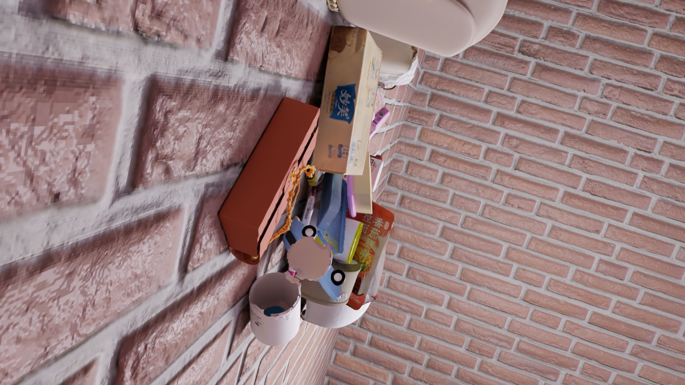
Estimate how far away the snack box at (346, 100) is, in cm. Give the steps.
Edge pixels: (359, 27), (337, 173)
Actual size ~ 22.8 cm
Size in the image = sqrt((359 - 337)**2 + (173 - 27)**2) = 148 px
Focal length ~ 490 px
Depth = focal length * actual size / size in the image = 490 * 22.8 / 148 = 75.5 cm
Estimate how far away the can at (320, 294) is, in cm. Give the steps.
Edge pixels: (299, 281), (355, 281)
Actual size ~ 10.8 cm
Size in the image = 355 - 299 = 56 px
Depth = focal length * actual size / size in the image = 490 * 10.8 / 56 = 94.5 cm
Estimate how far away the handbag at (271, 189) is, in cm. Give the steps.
Edge pixels: (310, 105), (232, 253)
Actual size ~ 19.8 cm
Size in the image = sqrt((310 - 232)**2 + (253 - 105)**2) = 167 px
Depth = focal length * actual size / size in the image = 490 * 19.8 / 167 = 58.1 cm
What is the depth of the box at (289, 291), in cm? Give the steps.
Edge pixels: (310, 236), (259, 340)
Actual size ~ 17.6 cm
Size in the image = sqrt((310 - 259)**2 + (340 - 236)**2) = 116 px
Depth = focal length * actual size / size in the image = 490 * 17.6 / 116 = 74.3 cm
